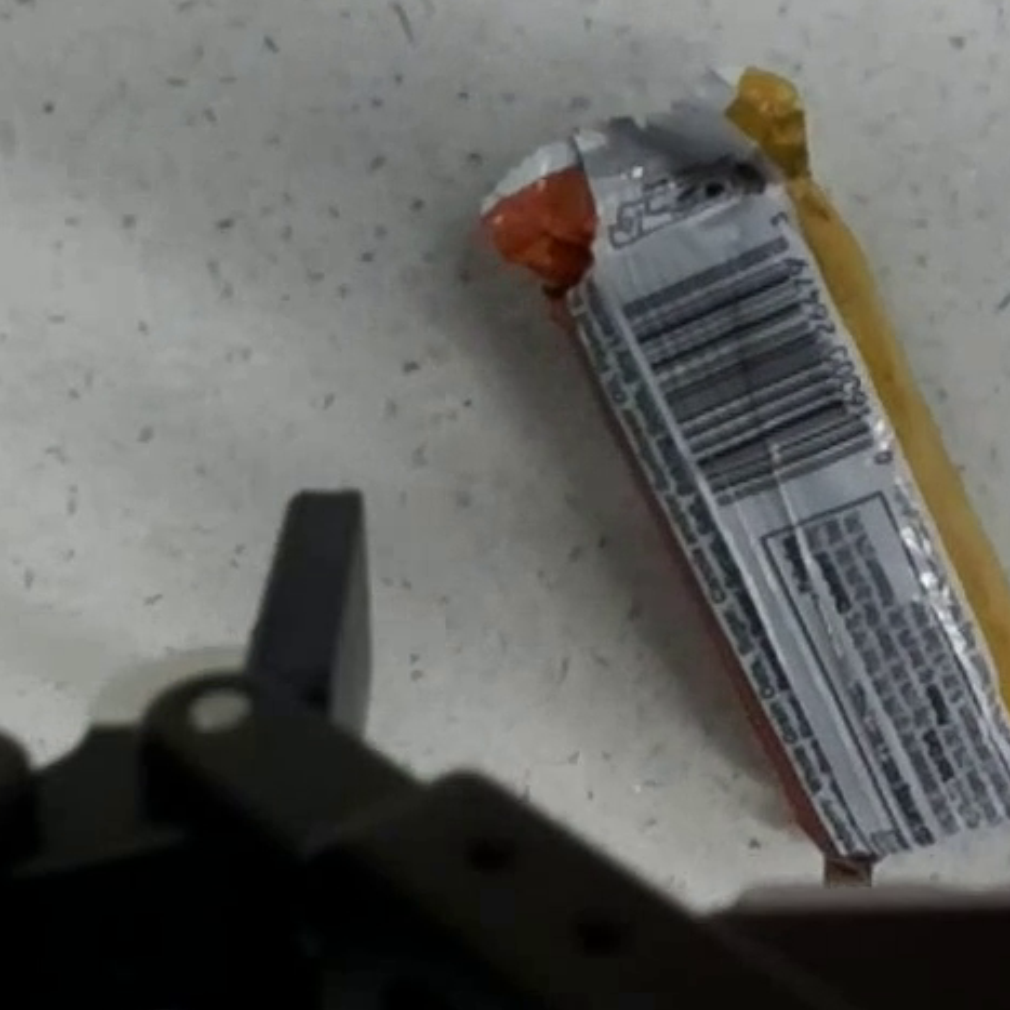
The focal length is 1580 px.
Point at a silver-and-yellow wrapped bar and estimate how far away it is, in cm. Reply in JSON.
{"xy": [805, 515], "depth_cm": 21.7}
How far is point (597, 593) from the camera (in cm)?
25.5
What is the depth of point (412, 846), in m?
0.091
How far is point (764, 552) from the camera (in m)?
0.219
